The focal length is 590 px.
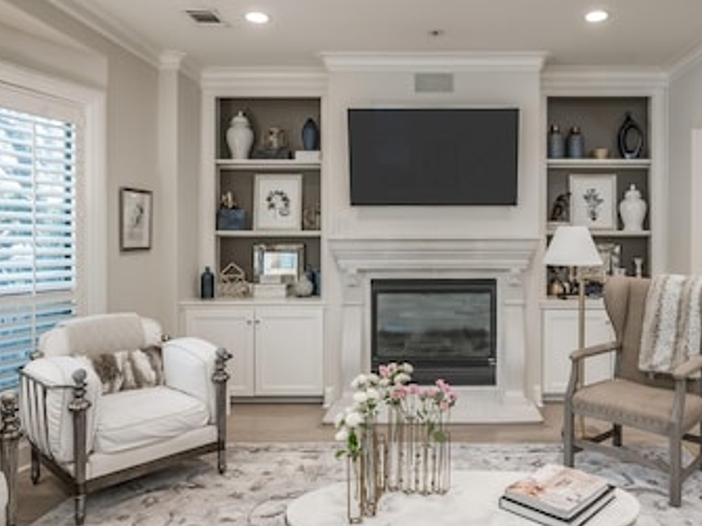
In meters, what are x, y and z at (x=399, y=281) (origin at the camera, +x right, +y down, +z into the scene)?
(0.41, 0.15, 4.71)

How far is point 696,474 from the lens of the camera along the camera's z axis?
309cm

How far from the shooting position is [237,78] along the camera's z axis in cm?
504

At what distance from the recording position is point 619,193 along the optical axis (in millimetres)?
4815

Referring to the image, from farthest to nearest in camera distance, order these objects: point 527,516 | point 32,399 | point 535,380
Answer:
point 535,380, point 32,399, point 527,516

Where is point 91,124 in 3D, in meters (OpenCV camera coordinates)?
(-1.65, -0.91, 4.09)

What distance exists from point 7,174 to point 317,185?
2.30 m

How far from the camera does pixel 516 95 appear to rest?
14.4 feet

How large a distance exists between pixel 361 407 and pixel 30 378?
1.81 m

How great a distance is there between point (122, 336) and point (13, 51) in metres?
1.73

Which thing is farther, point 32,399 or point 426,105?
point 426,105

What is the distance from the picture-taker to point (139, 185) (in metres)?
4.52

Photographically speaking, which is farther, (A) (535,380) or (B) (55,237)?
(A) (535,380)

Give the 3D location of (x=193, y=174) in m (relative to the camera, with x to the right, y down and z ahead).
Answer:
(-1.26, -0.74, 5.08)

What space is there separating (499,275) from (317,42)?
2.22 meters

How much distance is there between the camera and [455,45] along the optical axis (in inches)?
163

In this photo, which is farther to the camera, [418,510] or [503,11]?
[503,11]

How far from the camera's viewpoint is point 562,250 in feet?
12.1

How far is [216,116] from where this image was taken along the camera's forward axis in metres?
5.21

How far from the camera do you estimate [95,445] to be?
3.02 metres

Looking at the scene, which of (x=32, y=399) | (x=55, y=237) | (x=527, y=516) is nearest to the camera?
(x=527, y=516)

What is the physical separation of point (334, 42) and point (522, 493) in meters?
3.33

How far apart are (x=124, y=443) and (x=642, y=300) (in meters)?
2.98
